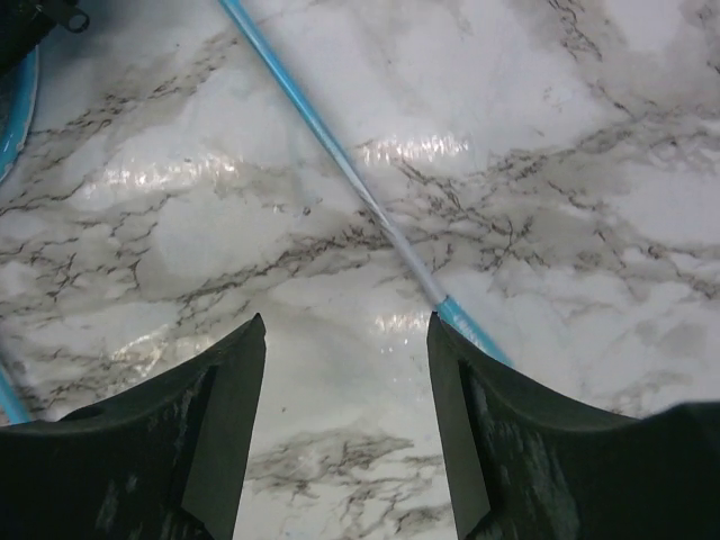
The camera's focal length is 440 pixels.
### the depth at the point at column 446, row 80? Give it in cm. No need to be exact. Number only.
21

### the depth at the point at column 207, row 272? Give it in cm. No need to be exact. Number only.
22

### the depth at the point at column 703, row 73? Give it in cm. No need to be exact. Number only.
22

### the depth at the point at column 609, row 393? Give it in cm. No need to be exact. Number only.
25

### the depth at the point at column 228, row 304? Give it in cm. No need to be exact. Number only.
22

